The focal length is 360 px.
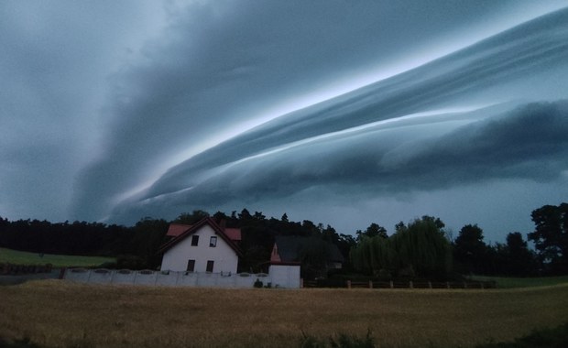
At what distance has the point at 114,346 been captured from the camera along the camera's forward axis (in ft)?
41.8

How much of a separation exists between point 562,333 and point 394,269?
4362 cm

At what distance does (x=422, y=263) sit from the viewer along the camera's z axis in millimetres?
52562

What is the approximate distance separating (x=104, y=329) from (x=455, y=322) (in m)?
18.7

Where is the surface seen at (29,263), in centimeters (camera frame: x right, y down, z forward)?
(-4356, 1531, 6138)

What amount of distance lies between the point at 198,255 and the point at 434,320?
118 feet

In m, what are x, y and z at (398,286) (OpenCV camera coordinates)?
(13.84, 13.62, 43.47)

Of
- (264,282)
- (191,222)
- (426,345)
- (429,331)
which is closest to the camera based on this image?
(426,345)

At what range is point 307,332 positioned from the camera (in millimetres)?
16828

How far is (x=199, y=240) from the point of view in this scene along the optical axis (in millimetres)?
51156

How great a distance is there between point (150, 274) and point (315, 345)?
32247 millimetres

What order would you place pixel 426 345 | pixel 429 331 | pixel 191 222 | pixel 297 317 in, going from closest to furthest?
pixel 426 345
pixel 429 331
pixel 297 317
pixel 191 222

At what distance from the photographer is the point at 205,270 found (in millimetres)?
49875

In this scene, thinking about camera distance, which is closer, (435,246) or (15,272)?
(15,272)

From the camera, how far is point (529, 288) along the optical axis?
42.3 m

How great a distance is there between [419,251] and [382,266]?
231 inches

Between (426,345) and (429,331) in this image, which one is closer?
(426,345)

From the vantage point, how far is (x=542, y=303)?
28484 mm

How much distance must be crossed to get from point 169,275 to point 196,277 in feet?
9.39

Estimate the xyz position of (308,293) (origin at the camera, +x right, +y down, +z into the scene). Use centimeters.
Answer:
(224, 1102, 3303)

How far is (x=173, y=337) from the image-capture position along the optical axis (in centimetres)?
1484

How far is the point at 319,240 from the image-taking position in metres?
61.2

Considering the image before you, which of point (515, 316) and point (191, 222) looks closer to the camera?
point (515, 316)
